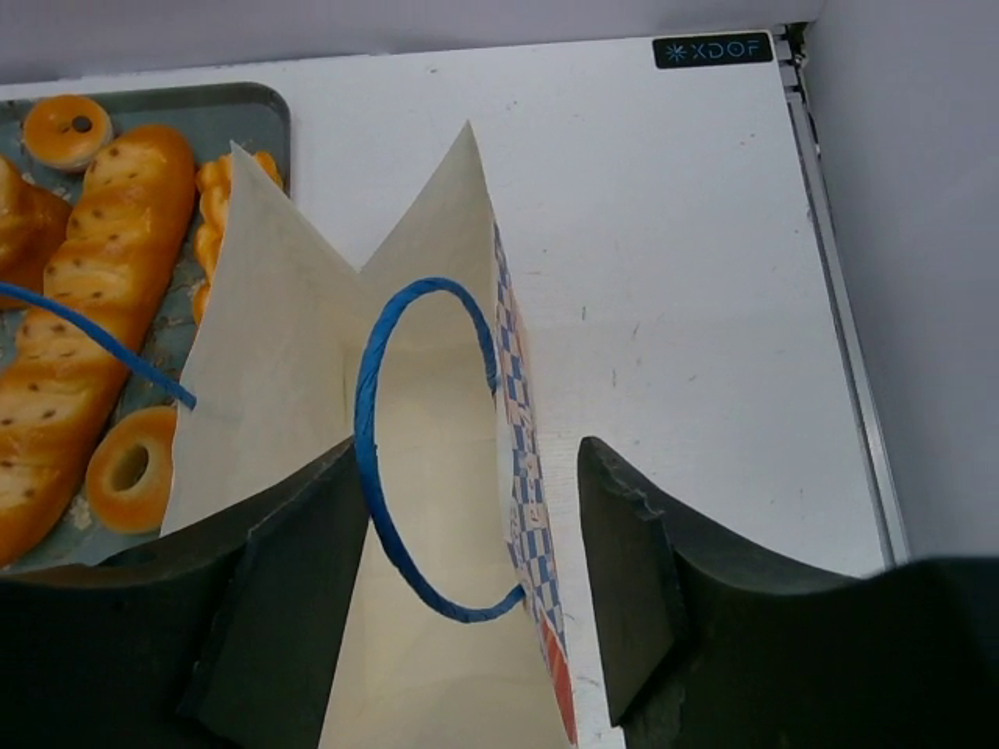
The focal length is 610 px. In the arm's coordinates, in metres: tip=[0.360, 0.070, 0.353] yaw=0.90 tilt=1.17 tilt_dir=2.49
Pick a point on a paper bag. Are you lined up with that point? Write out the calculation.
Paper bag: at (425, 679)
Spot straight below the gripper: (510, 524)
Offset right in the picture ≈ -0.061 m
Offset up in the picture ≈ -0.113 m
Picture right, in the arm's axes = (cos(yaw), sin(yaw)) = (cos(0.90), sin(0.90)) = (0.622, 0.783)
Picture up, in the arm's axes = (-sin(yaw), cos(yaw)) = (-0.783, 0.622)
Move = offset right * picture right + offset up * picture up = -0.061 * (0.622, 0.783) + (-0.113) * (-0.783, 0.622) = (0.051, -0.118) m
Target = tip + move = (0.360, 0.070) + (0.051, -0.118) = (0.411, -0.048) m
Distance to move = sqrt(0.051^2 + (-0.118)^2) = 0.129 m
Lined up (within 0.02 m)? 0.129 >= 0.02, so no
